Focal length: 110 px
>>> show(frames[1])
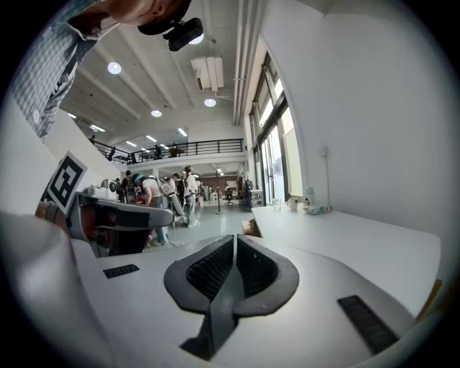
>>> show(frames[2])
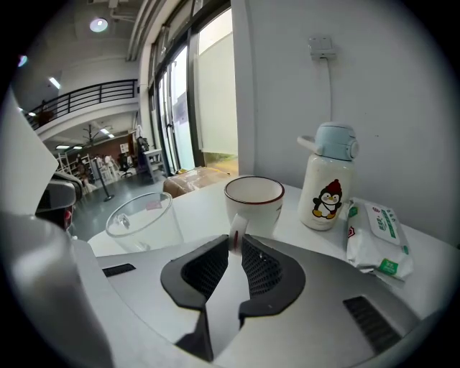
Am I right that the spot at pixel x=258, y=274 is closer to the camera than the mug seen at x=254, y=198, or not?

Yes

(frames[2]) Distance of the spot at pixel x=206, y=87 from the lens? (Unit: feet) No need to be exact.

About 3 ft

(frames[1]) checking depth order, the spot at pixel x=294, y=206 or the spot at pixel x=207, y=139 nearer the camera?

The spot at pixel x=294, y=206

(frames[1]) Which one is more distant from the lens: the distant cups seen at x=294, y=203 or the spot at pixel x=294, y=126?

The spot at pixel x=294, y=126

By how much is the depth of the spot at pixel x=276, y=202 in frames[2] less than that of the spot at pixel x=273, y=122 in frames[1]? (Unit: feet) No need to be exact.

8 ft

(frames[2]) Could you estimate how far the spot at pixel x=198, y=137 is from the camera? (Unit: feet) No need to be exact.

About 4 ft

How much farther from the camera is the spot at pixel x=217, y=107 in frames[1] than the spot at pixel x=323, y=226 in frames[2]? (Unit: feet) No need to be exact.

16 ft

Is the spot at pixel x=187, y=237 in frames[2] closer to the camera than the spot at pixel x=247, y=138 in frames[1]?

Yes

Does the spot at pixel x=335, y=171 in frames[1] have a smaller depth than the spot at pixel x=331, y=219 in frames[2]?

No

